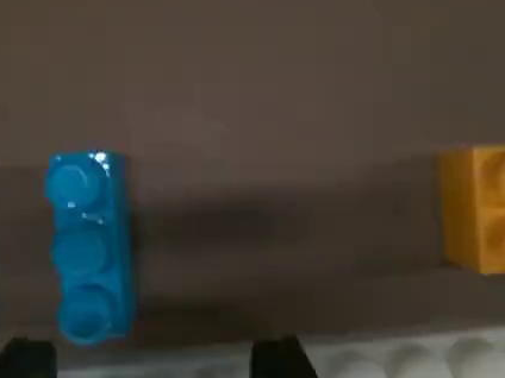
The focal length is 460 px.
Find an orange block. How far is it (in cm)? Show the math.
Pixel: (502, 207)
Opposite edges: (498, 145), (503, 273)
Apparent span = sqrt((503 - 498)^2 + (273 - 145)^2) = 128 px
Physical span ≈ 6.2 cm
Distance = focal length * physical span / apparent span = 460 * 6.2 / 128 = 22.3 cm
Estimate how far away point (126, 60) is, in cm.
26.2
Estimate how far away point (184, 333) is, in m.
0.27
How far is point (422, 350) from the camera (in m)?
0.23
